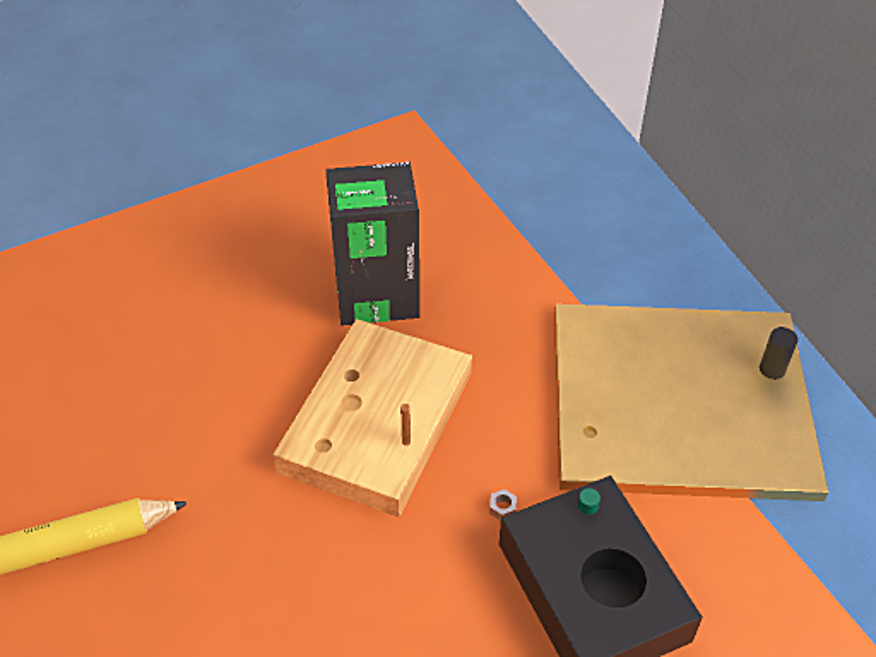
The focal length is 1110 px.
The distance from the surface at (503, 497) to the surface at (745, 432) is 13.2 centimeters.
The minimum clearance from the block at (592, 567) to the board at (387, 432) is 5.1 centimeters.
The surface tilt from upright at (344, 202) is 90 deg.
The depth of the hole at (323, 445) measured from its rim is 0.4 centimeters.
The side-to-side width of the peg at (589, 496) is 1.0 centimeters.
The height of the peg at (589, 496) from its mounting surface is 0.8 centimeters.
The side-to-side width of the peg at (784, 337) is 1.4 centimeters.
